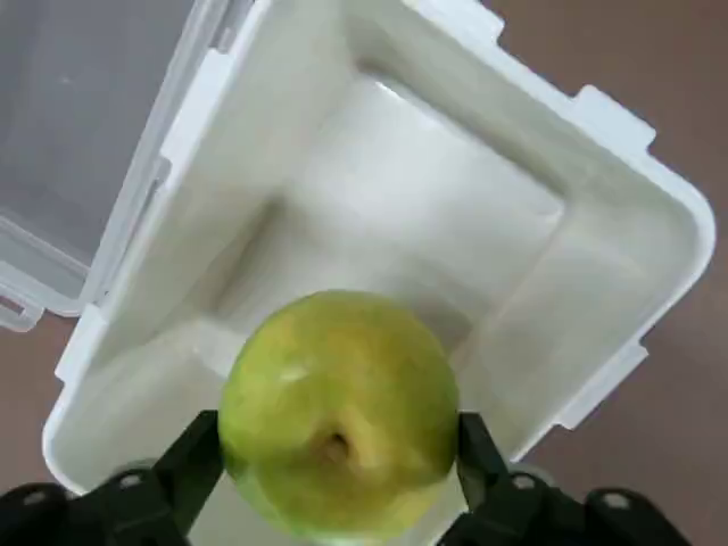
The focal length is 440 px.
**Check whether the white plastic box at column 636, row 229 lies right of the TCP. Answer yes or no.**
yes

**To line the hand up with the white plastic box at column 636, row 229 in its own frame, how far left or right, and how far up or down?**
102 millimetres to the right and 68 millimetres up

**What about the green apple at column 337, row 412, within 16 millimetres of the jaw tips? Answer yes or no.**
no

